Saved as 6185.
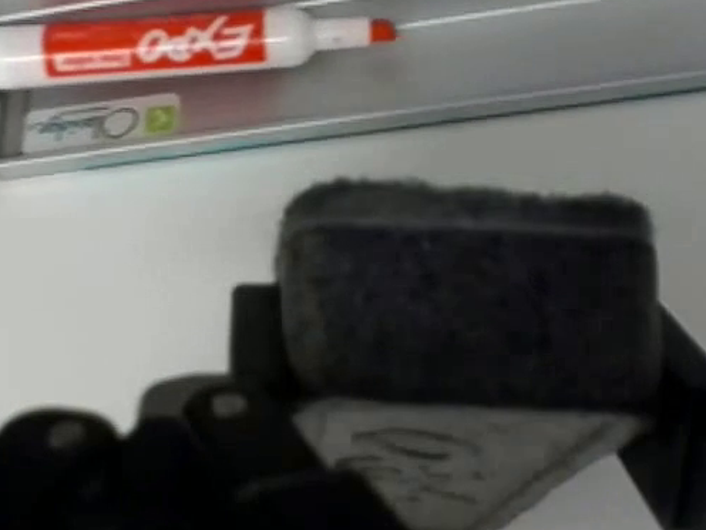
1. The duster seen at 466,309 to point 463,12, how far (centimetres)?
About 19.2 cm
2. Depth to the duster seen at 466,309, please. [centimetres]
About 13.2 cm
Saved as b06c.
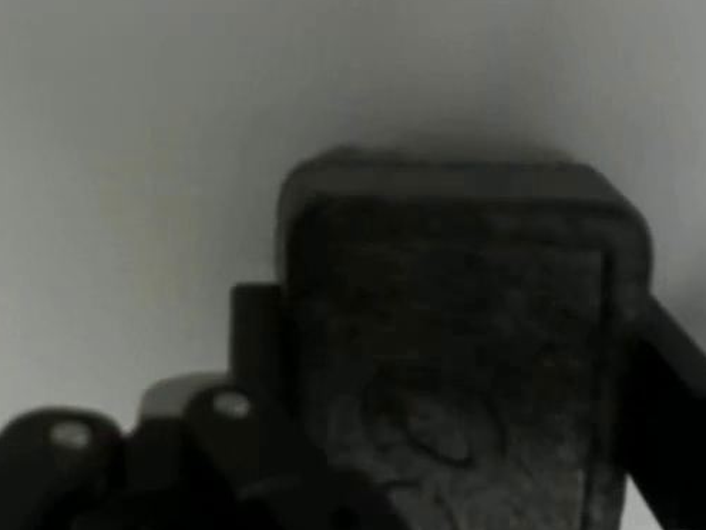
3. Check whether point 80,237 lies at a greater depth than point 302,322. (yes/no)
Yes
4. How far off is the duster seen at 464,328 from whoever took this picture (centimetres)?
About 14.8 cm
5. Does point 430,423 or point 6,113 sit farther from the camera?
Point 6,113
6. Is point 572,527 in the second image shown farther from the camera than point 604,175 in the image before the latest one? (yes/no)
No
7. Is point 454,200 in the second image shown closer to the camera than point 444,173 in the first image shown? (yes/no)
Yes
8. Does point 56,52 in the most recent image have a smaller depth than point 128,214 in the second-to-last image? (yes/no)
Yes
